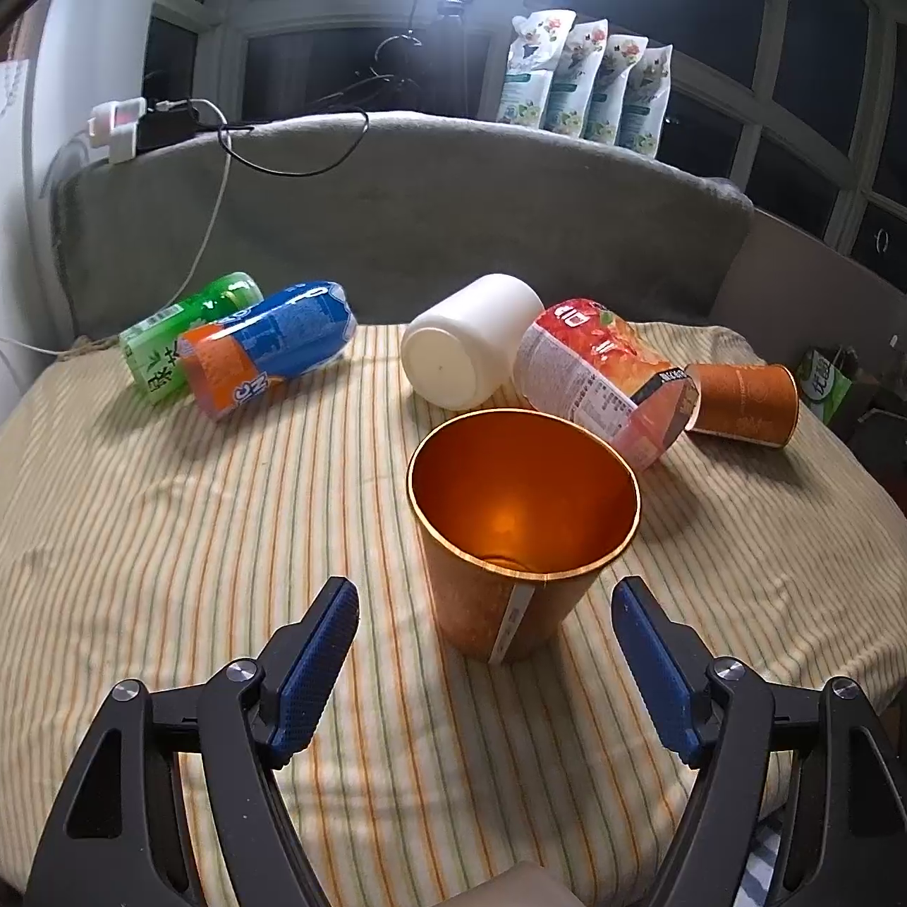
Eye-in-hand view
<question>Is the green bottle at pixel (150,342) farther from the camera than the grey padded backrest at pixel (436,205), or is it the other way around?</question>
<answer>grey padded backrest</answer>
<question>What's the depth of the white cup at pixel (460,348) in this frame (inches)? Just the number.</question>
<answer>10.0</answer>
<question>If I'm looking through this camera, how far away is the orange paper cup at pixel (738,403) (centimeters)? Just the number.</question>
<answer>27.8</answer>
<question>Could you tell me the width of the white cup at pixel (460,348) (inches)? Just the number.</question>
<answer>2.6</answer>
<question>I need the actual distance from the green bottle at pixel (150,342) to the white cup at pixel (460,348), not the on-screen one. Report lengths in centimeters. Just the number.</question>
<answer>22.4</answer>
